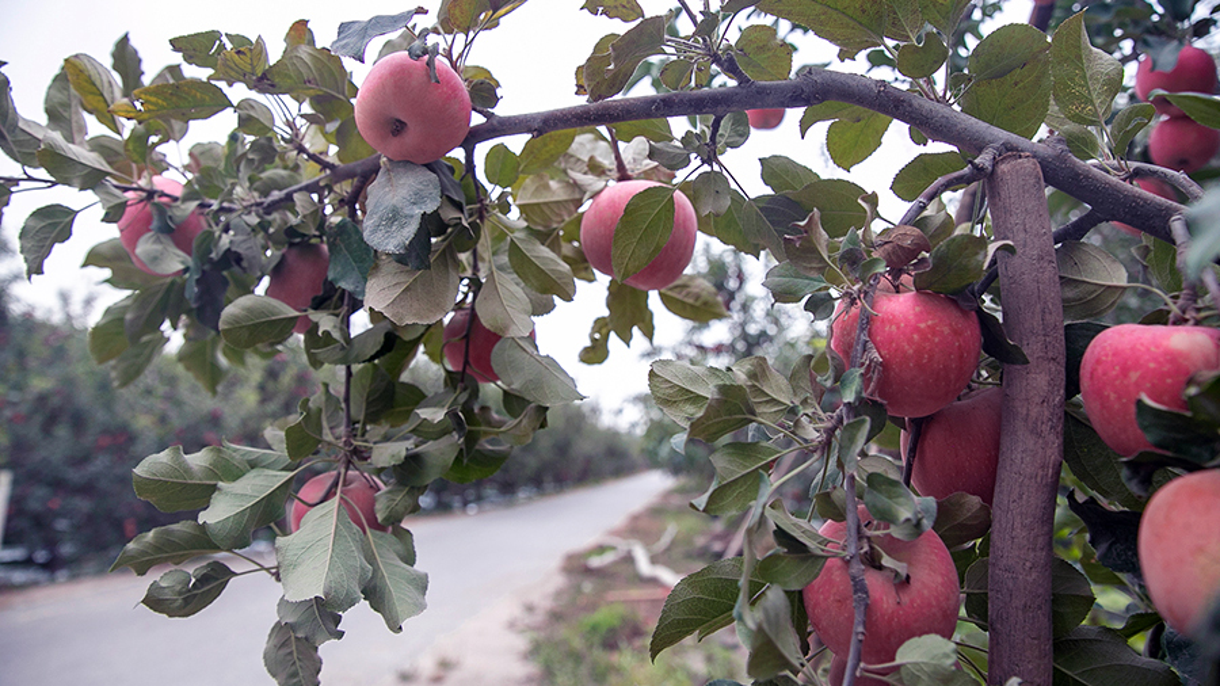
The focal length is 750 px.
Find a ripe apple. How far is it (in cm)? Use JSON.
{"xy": [885, 595], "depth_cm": 34.8}
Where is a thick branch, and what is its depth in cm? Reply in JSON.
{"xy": [877, 102], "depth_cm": 43.8}
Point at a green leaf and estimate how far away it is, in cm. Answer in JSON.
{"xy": [175, 102], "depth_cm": 57.3}
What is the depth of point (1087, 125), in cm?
46.0
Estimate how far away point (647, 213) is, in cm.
50.6
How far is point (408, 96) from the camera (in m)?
0.48
